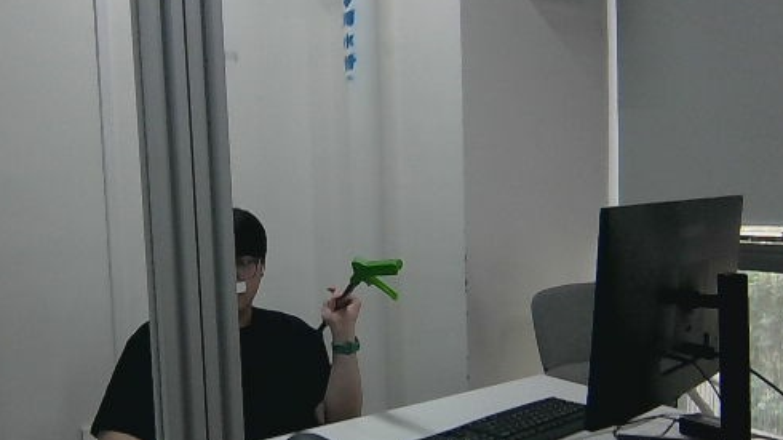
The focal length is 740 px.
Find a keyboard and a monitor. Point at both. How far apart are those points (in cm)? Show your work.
Keyboard: pixel (504, 434), depth ≈ 143.7 cm
Monitor: pixel (670, 290), depth ≈ 115.9 cm
Difference across the image ≈ 34.9 cm
Depth difference = 143.7 - 115.9 = 27.8 cm
Distance = sqrt(difference across the image^2 + depth difference^2) = sqrt(34.9^2 + 27.8^2) = 44.6 cm
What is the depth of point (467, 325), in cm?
245.6
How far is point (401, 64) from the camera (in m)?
2.638
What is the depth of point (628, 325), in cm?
106.8
